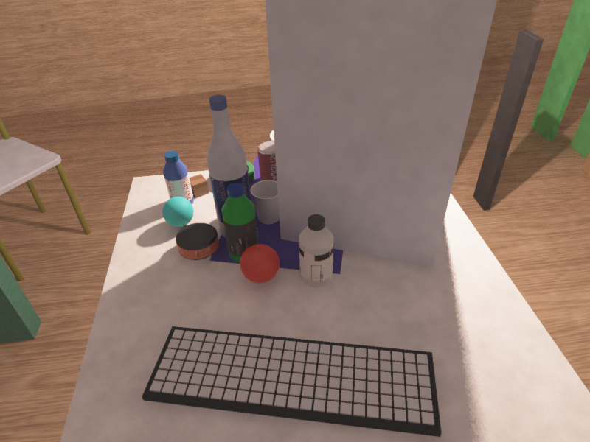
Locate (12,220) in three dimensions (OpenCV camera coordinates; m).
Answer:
(-1.547, -0.002, 2.416)

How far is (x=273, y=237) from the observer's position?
94.1 centimetres

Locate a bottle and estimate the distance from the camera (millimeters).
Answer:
[239, 222], 820 millimeters

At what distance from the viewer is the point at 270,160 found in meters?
0.968

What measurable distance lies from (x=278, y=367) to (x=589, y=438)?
443 millimetres

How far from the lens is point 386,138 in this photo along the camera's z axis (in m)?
0.721

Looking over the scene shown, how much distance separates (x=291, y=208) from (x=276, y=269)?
0.432 ft

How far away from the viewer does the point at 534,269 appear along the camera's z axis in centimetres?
202.1

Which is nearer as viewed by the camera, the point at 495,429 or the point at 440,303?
the point at 495,429

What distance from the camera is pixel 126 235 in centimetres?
96.5

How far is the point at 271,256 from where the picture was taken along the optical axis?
0.808 meters

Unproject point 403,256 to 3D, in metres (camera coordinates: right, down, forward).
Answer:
(0.213, 0.070, 0.868)

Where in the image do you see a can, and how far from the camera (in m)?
(197, 241), 0.886 m

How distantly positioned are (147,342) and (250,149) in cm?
229.2

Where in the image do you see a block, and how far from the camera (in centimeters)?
(198, 186), 105.1 centimeters

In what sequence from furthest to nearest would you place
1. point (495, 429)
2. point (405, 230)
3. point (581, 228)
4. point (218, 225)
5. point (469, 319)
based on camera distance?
point (581, 228)
point (218, 225)
point (405, 230)
point (469, 319)
point (495, 429)

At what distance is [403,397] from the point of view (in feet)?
2.100

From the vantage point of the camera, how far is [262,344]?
717 mm

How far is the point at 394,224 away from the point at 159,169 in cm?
223.6

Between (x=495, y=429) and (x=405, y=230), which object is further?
(x=405, y=230)
